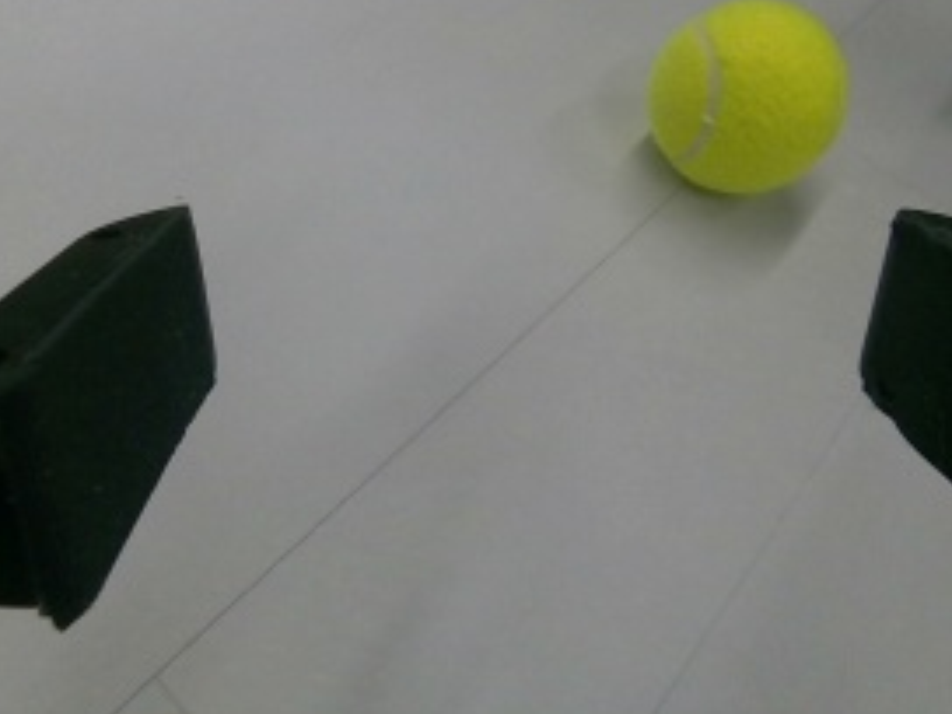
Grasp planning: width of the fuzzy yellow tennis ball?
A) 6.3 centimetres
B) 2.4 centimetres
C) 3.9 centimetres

A

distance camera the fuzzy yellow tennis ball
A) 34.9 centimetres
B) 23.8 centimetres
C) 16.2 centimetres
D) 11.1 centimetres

B

